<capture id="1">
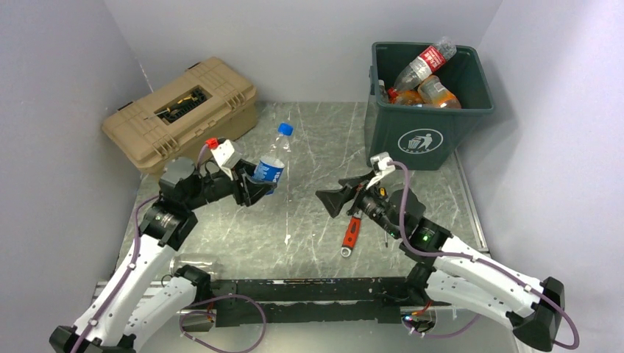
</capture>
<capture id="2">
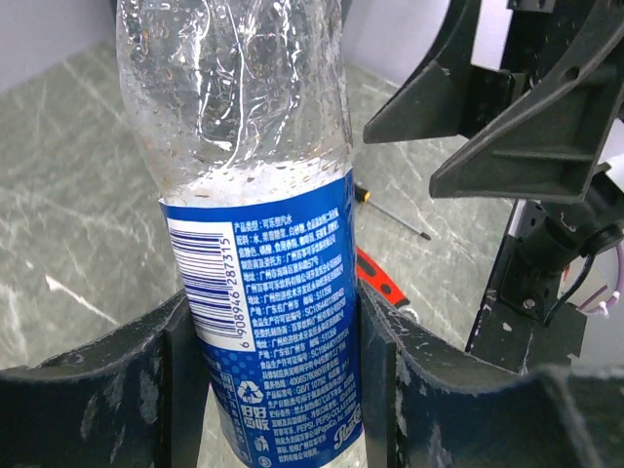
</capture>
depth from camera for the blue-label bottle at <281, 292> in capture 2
10.1 cm

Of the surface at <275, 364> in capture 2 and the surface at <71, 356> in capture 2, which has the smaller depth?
the surface at <71, 356> in capture 2

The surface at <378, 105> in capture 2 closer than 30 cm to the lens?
nope

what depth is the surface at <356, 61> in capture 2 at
82.9 cm

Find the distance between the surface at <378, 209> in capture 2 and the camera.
57.9 cm

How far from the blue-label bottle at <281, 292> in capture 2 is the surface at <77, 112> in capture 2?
60.9 cm

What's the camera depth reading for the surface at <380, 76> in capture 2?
77.0 cm

